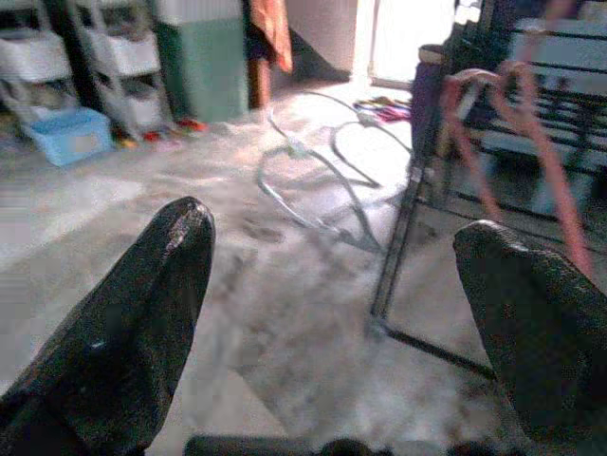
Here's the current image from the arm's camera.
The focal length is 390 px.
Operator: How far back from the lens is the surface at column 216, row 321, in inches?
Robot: 39.8 in.
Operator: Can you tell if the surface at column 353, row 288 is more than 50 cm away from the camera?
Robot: Yep.
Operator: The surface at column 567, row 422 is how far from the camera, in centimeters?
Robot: 6.3 cm.
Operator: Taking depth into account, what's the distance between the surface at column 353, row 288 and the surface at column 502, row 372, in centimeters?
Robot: 104.2 cm.
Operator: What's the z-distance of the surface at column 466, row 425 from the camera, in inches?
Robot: 31.9 in.
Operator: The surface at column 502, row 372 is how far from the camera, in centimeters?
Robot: 8.1 cm.
